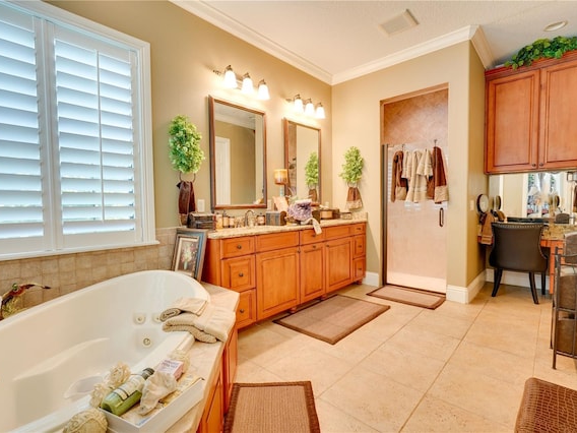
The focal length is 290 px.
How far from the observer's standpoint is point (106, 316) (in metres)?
1.92

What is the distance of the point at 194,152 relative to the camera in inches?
98.5

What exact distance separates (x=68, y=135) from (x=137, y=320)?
1350mm

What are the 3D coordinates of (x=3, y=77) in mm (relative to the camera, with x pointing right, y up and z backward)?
(-1678, 816, -1673)

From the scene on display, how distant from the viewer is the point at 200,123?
2735mm

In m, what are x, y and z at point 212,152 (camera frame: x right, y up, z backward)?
(-0.73, 0.61, -2.80)

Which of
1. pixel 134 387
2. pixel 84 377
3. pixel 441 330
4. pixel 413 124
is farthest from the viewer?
pixel 413 124

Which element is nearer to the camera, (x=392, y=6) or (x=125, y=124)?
(x=125, y=124)

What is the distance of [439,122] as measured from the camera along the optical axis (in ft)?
14.2

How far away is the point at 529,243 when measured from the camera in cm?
340

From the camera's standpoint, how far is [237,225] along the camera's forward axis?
300 centimetres

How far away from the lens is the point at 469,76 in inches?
131

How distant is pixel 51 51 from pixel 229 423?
2549 millimetres

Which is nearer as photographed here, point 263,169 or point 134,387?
point 134,387

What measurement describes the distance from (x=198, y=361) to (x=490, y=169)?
4.33 metres

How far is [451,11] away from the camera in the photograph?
2.91m

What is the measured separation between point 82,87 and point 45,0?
532 mm

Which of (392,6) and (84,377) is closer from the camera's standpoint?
(84,377)

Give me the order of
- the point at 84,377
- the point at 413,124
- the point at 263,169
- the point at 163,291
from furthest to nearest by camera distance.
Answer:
the point at 413,124
the point at 263,169
the point at 163,291
the point at 84,377

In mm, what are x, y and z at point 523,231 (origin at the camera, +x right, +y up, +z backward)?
(2668, -167, -3403)

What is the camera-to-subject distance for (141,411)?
826mm

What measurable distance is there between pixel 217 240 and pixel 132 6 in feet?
6.38

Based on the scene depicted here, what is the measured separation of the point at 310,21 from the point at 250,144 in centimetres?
137
